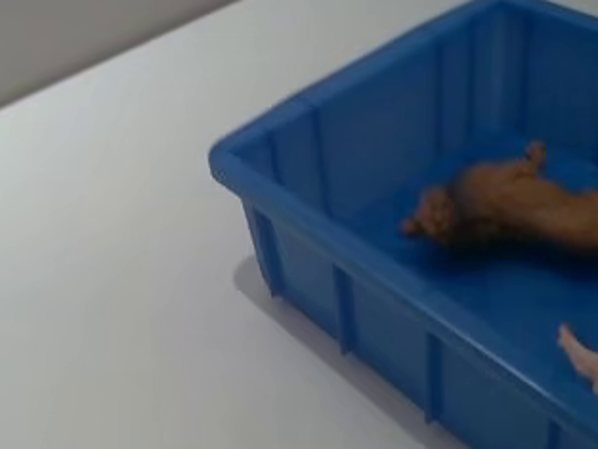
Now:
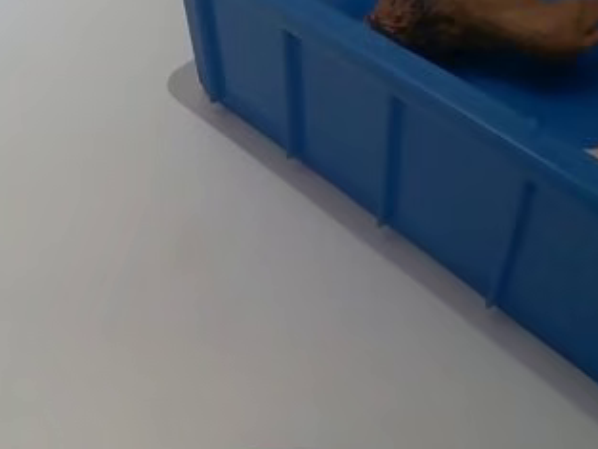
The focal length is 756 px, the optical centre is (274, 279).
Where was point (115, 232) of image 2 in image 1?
[187, 428]
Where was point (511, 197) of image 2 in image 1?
[541, 423]
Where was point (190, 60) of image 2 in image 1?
[253, 256]
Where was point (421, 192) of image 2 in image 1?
[462, 401]
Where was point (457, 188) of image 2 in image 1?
[493, 406]
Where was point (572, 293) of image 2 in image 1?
out of view
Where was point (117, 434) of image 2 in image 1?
out of view
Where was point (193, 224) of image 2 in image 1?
[257, 419]
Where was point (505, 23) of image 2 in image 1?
[539, 224]
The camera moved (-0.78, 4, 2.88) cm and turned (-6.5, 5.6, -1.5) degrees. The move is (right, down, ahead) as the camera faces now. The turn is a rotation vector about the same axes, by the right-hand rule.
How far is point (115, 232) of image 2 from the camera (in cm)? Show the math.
In image 1: (187, 428)
Lens distortion: small
Without the rotation = (187, 428) rotated by (6.5, -5.6, 1.5) degrees = (110, 339)
Disparity in y = 339 - 232 = 107 px
Pixels from centre = 339 - 279 = 60 px
Depth = (focal length * move down - pixels from centre * move ahead) / disparity = (756 * 4 - 60 * 2.88) / 107 = (3024 - 172.8) / 107 = 2851.2 / 107 = 26.6 cm
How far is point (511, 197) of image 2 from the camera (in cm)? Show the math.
In image 1: (541, 423)
Lens distortion: small
Without the rotation = (541, 423) rotated by (6.5, -5.6, 1.5) degrees = (454, 338)
Disparity in y = 338 - 197 = 141 px
Pixels from centre = 338 - 279 = 59 px
Depth = (focal length * move down - pixels from centre * move ahead) / disparity = (756 * 4 - 59 * 2.88) / 141 = (3024 - 169.92) / 141 = 2854.08 / 141 = 20.2 cm
